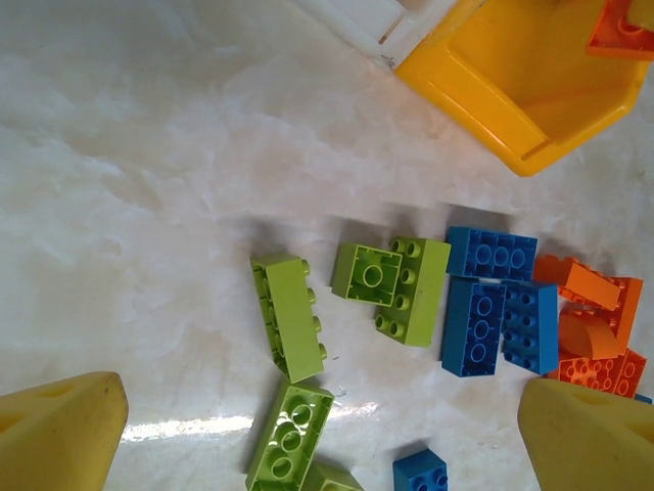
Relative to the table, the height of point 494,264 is 2 centimetres.
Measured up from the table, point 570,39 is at 3 centimetres.
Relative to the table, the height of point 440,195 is 0 centimetres.
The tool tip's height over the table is 14 centimetres.
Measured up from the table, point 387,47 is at 4 centimetres.
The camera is 22 centimetres above the table.
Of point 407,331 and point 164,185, point 164,185 is lower.
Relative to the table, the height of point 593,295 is 3 centimetres.
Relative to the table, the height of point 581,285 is 3 centimetres.
